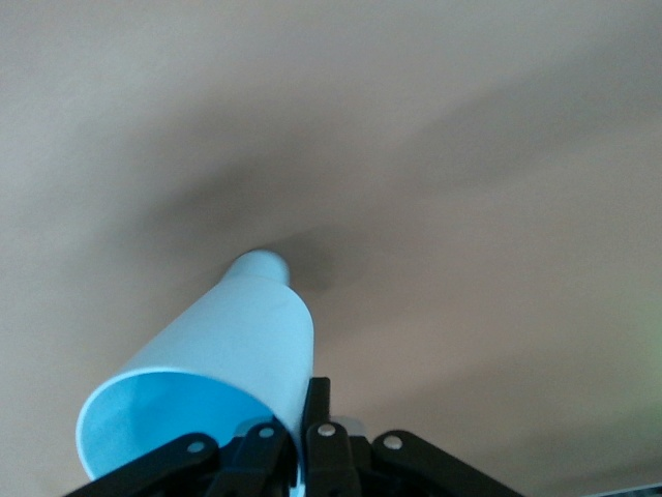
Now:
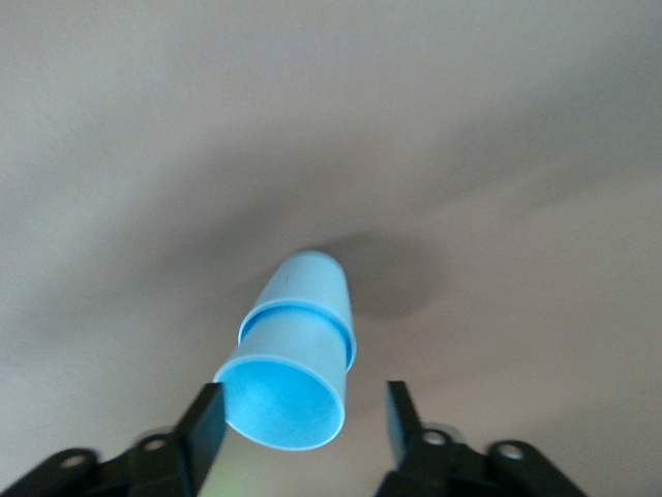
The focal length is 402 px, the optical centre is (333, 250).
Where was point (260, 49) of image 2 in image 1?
[226, 100]
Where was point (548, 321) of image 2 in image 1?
[439, 306]
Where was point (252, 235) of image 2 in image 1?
[217, 233]
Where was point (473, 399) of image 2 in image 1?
[386, 363]
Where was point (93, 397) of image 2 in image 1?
[82, 354]
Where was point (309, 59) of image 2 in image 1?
[263, 110]
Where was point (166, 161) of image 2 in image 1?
[151, 175]
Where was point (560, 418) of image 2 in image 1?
[450, 380]
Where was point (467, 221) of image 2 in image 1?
[378, 231]
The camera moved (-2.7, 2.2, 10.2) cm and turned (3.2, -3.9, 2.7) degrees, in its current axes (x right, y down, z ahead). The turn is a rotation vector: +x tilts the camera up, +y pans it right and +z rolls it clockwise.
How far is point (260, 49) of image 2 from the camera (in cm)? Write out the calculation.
Match in image 1: (226, 100)
Lens distortion: small
With the camera's turn undone = (226, 100) rotated by (-3.2, 3.9, -2.7) degrees = (250, 132)
Parallax in y = 132 - 49 = 83 px
Pixels from centre = 132 - 250 = -118 px
Depth = (focal length * move down - pixels from centre * move ahead) / parallax = (402 * 2.2 - (-118) * 10.2) / 83 = (884.4 - (-1203.6)) / 83 = 2088 / 83 = 25.2 cm
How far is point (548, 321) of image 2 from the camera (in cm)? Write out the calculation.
Match in image 1: (439, 306)
Lens distortion: small
With the camera's turn undone = (439, 306) rotated by (-3.2, 3.9, -2.7) degrees = (473, 325)
Parallax in x = 473 - 548 = -75 px
Pixels from centre = 473 - 333 = 140 px
Depth = (focal length * move right - pixels from centre * move ahead) / parallax = (402 * (-2.7) - 140 * 10.2) / (-75) = (-1085.4 - 1428) / (-75) = -2513.4 / (-75) = 33.5 cm
